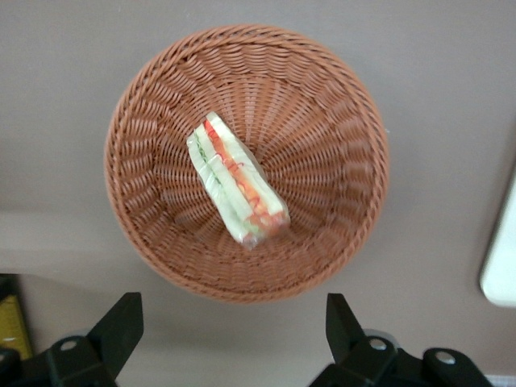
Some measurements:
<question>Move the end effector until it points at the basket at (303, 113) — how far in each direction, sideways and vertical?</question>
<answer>Right: 0.061 m / up: 0.113 m.</answer>
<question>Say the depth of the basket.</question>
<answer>0.343 m.</answer>
